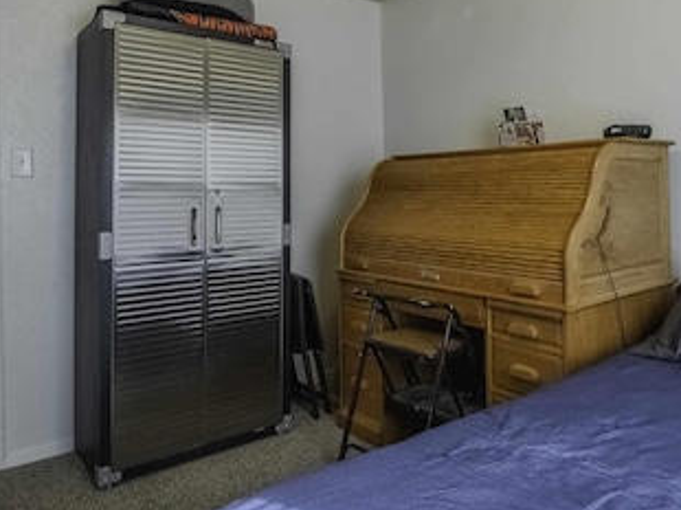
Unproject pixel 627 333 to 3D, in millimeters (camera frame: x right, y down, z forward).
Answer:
(1108, 303, 2209)

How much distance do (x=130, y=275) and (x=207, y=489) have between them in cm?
92

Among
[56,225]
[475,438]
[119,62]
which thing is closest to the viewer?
[475,438]

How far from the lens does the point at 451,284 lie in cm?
248

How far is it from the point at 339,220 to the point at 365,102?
80 cm

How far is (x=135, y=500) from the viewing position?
2.72 metres

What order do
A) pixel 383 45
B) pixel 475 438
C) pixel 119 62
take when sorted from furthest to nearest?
pixel 383 45 → pixel 119 62 → pixel 475 438

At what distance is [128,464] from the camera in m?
2.88

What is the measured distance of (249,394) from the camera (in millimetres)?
3145

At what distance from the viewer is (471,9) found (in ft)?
10.6

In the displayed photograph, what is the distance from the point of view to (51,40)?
3.05m

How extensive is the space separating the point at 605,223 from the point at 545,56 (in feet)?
3.78

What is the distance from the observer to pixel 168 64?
276 centimetres

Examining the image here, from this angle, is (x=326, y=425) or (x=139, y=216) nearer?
(x=139, y=216)

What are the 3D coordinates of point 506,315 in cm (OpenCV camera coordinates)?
(64, 22, 226)

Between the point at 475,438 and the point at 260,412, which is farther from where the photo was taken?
the point at 260,412

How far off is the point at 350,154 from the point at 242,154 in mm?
1099

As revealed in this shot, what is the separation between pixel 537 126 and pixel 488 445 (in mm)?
1788

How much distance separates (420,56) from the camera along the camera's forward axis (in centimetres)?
365

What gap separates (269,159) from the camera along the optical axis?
305 cm

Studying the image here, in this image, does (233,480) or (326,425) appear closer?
(233,480)

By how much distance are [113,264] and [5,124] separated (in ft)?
2.79

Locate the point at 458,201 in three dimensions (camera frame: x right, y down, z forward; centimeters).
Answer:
(53, -24, 263)
